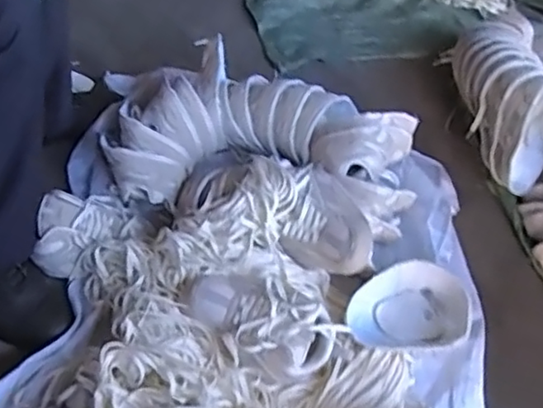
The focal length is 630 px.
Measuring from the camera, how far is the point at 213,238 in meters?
0.97

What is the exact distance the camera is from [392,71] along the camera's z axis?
1.49 m

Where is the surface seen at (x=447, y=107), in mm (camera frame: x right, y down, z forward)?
(389, -214, 1424)

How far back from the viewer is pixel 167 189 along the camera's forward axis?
1057 millimetres

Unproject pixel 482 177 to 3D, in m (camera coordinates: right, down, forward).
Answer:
(0.422, -0.054, 1.297)

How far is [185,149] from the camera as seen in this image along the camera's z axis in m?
1.10

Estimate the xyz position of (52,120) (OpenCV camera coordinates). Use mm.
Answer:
(-353, -135, 1003)

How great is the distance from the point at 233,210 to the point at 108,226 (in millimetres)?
217

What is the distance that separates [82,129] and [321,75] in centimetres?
53.7

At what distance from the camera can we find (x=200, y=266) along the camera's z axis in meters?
0.96

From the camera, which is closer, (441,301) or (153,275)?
(153,275)

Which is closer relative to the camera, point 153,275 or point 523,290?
point 153,275

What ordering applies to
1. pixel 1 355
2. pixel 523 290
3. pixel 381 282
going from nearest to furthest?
pixel 1 355 < pixel 381 282 < pixel 523 290

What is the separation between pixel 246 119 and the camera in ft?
3.77

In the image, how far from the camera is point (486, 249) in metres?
1.25

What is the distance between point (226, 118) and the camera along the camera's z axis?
1147mm

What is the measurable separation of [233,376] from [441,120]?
77.1 centimetres

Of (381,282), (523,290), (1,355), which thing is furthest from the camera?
(523,290)

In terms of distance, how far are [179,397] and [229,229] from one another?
0.26 meters

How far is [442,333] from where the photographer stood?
104.4 cm

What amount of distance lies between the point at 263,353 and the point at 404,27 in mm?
999

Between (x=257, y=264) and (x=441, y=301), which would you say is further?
(x=441, y=301)

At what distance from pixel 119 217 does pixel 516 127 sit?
732 millimetres
